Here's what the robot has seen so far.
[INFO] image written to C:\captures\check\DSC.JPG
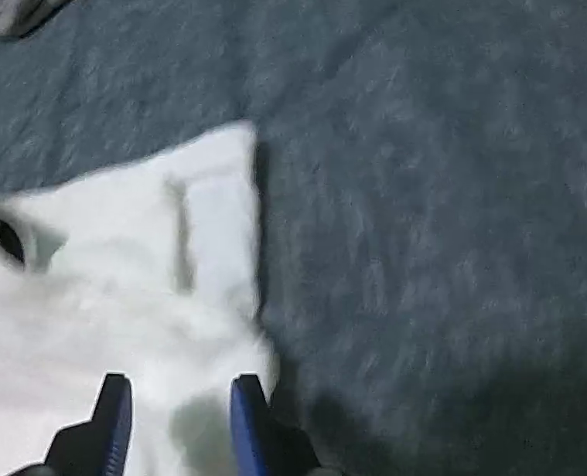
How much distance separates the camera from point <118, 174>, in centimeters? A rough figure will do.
22 cm
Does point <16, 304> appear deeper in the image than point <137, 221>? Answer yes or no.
no
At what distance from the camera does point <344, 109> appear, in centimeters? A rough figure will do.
23 cm
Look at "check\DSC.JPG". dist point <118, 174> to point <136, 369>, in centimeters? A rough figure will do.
10 cm
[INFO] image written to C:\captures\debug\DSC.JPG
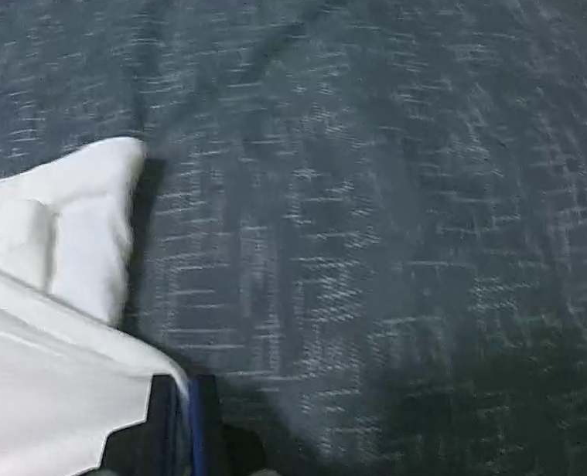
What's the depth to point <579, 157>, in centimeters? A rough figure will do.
16 cm
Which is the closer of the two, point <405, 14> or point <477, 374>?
point <477, 374>
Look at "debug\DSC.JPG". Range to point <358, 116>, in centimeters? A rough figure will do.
18 cm
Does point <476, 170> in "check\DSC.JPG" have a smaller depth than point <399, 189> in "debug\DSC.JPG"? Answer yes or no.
no
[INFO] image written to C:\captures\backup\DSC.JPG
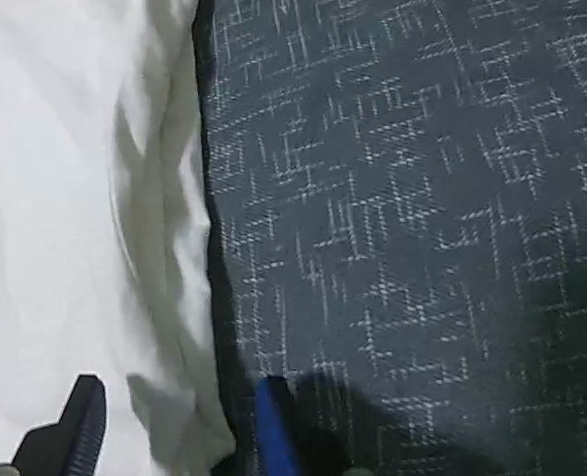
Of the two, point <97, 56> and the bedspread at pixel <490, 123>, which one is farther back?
point <97, 56>
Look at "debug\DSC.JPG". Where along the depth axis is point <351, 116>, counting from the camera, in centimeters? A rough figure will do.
18 cm
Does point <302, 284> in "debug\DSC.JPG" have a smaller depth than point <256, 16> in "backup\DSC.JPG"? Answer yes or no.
yes
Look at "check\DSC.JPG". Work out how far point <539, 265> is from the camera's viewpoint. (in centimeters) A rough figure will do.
18 cm
